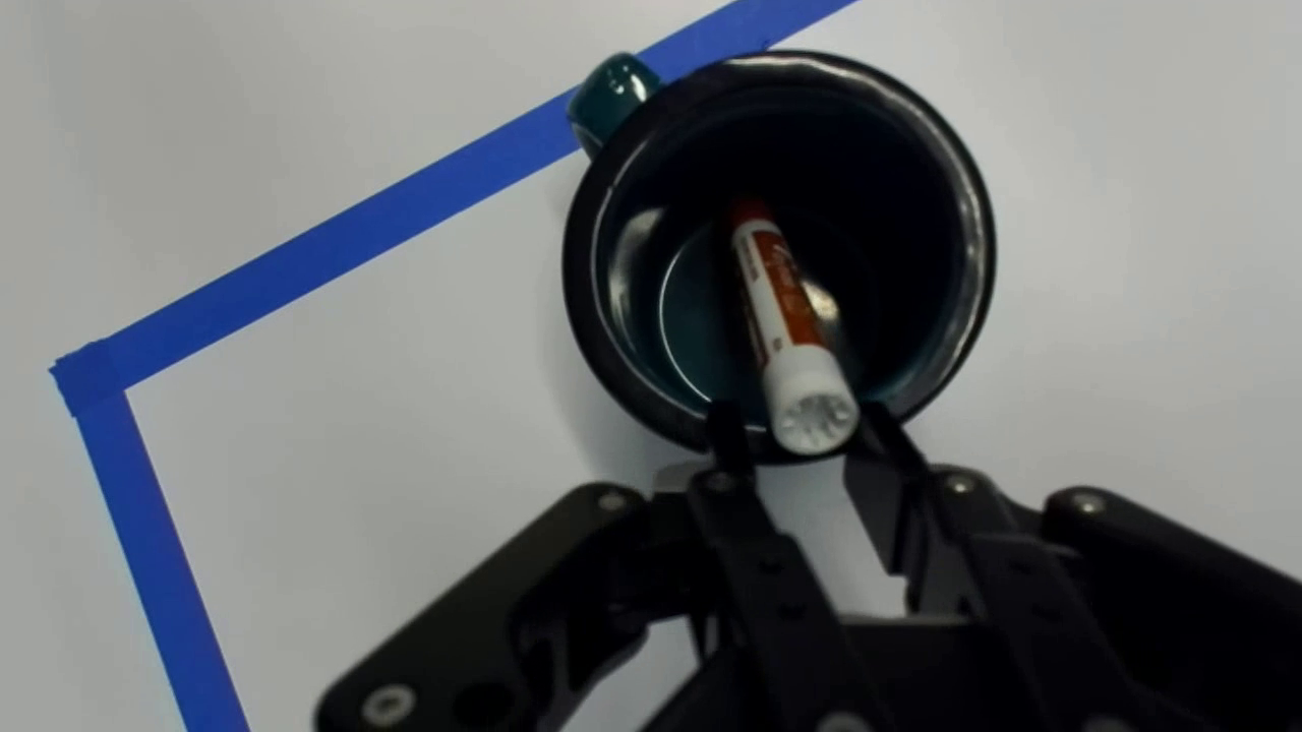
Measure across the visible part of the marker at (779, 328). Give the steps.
Actual size ≈ 1.8 cm
Opposite edges: (748, 337), (822, 317)
Size in the image = sqrt((822 - 748)^2 + (337 - 317)^2) = 77 px
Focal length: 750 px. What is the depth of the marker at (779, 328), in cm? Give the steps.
Depth = focal length * actual size / size in the image = 750 * 1.8 / 77 = 17.5 cm
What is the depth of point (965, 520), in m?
0.115
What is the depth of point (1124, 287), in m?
0.252
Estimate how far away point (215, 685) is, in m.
0.279
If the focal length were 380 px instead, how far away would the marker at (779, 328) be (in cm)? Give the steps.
Depth = focal length * actual size / size in the image = 380 * 1.8 / 77 = 8.9 cm
